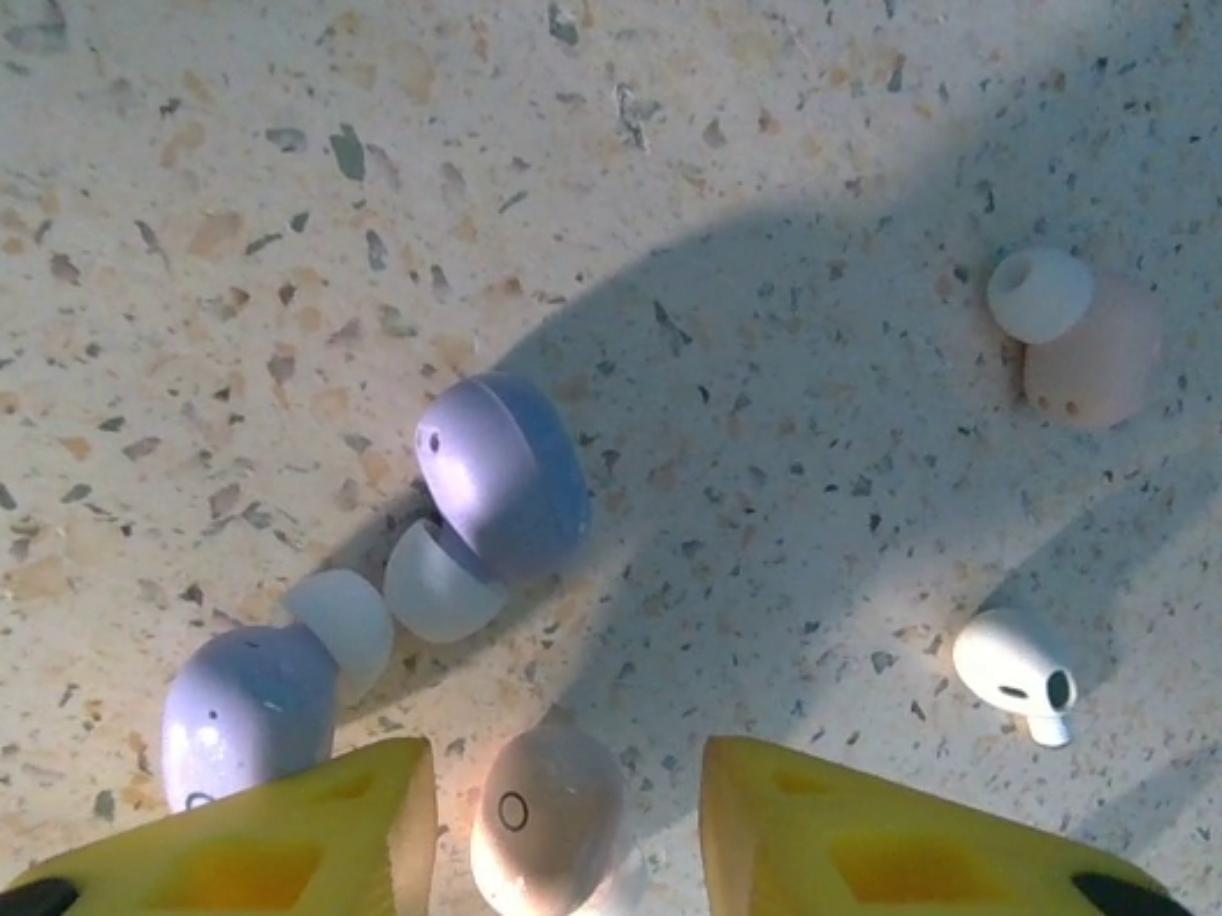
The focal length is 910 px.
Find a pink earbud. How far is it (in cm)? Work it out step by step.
Position in the image: (546, 812)
Opposite edges: (474, 822), (627, 822)
Apparent span = 627 − 474 = 153 px
Real span ≈ 1.7 cm
Depth = focal length × real span / apparent span = 910 × 1.7 / 153 = 10.1 cm
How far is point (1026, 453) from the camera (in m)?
0.133
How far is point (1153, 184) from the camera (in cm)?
13.3
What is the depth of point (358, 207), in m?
0.089
